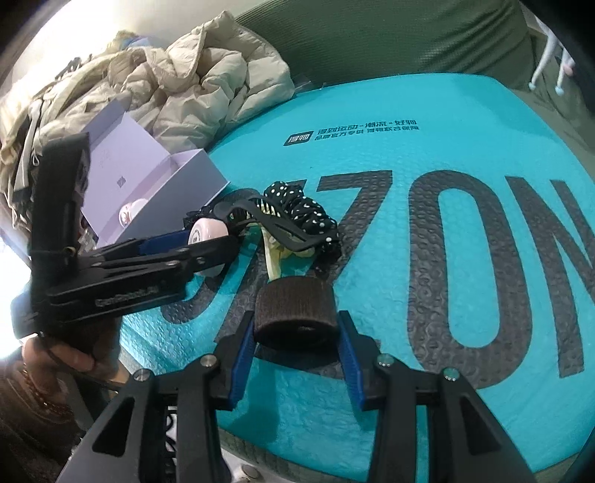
**I need the width of the brown roll.**
Approx. 3.9 cm

**Tell me how far into the scene the brown roll sits, measured from the camera.**
Approx. 9.8 cm

